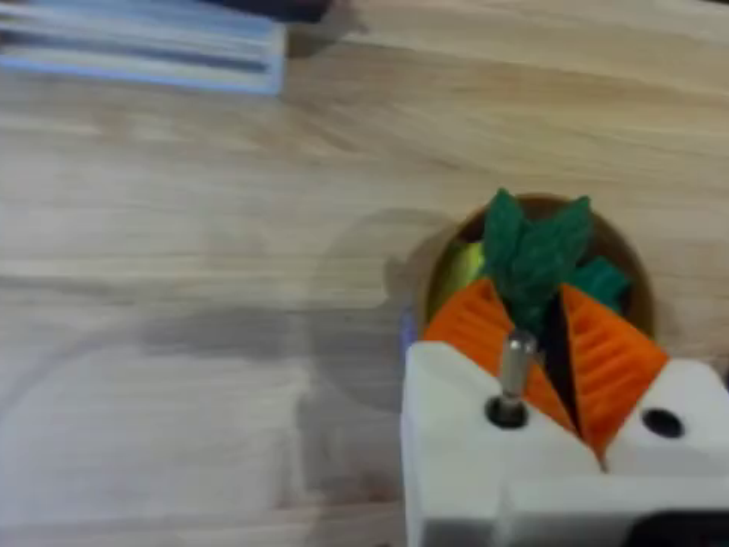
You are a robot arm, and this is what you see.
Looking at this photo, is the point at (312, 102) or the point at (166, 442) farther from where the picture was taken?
point at (312, 102)
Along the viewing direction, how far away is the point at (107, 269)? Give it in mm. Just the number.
352
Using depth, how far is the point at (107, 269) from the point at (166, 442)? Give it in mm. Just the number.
113
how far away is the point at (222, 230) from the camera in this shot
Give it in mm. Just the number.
369
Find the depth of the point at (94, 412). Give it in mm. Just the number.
333
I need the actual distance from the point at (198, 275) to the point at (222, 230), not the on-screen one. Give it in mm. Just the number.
34
